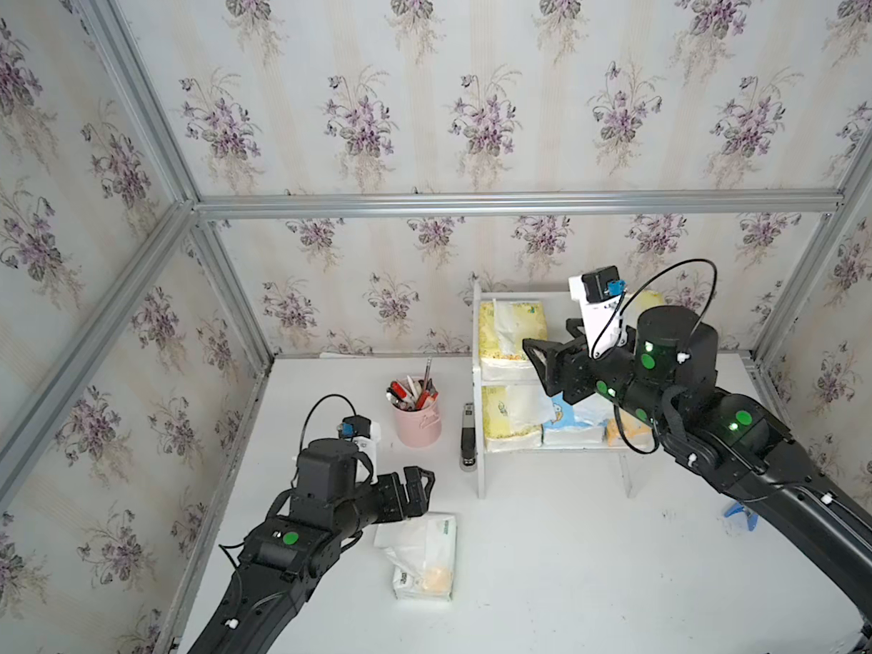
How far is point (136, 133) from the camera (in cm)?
82.4
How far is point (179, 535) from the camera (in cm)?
93.7
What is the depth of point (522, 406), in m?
0.87
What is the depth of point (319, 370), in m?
1.23
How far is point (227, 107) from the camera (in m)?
0.84
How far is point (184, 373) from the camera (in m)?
0.96
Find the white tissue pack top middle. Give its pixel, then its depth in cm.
(420, 549), 87.1 cm
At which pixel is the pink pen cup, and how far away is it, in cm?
(416, 428), 100.9 cm
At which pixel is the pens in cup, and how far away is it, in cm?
(410, 395), 102.2 cm
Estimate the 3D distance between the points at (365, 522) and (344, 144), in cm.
65.4
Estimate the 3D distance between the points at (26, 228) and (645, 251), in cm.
99.3
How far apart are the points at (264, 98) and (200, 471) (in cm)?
67.3
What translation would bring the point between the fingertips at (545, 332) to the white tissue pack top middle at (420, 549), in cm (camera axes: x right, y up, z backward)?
-18.8, -33.2, -21.9
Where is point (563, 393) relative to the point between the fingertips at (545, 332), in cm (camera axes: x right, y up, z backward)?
1.4, -7.7, 6.7
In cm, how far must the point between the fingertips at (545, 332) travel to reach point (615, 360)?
12.6
